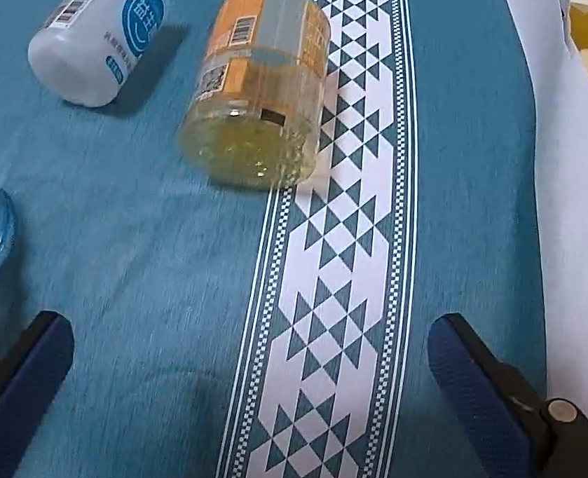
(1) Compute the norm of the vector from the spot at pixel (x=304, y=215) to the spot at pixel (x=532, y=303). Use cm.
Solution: Best guess: 12.8 cm.
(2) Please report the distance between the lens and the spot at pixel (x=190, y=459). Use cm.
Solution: It's about 18.3 cm away.
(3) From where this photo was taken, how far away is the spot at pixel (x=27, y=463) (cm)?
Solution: Close to 18.0 cm.
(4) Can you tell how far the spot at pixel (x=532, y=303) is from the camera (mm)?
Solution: Close to 194 mm.
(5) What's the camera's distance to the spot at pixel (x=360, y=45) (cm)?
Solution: The camera is 25.7 cm from the spot at pixel (x=360, y=45).
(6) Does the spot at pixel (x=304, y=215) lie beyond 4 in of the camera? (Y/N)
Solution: Y
